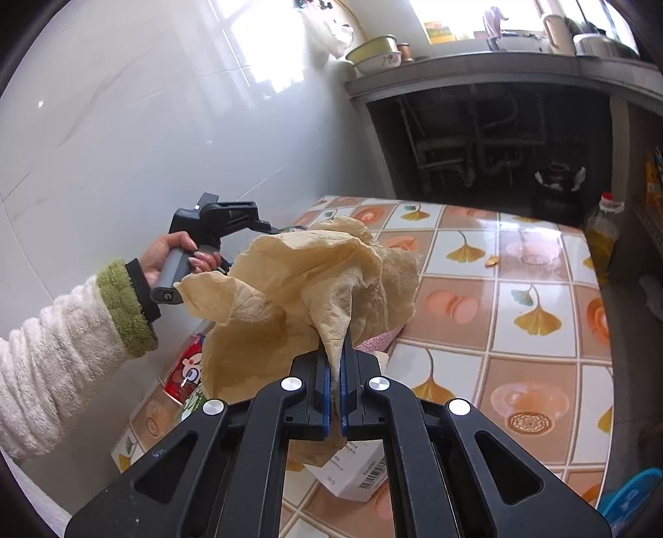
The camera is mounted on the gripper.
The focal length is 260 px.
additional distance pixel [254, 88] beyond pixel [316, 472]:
33.7 centimetres.
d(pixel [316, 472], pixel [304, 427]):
13.1 centimetres.
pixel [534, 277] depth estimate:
23.0 centimetres.
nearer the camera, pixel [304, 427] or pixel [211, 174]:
Pixel [304, 427].
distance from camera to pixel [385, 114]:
100.6 centimetres.
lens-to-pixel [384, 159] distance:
101.6 centimetres.
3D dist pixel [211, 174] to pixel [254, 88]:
26.8 centimetres.
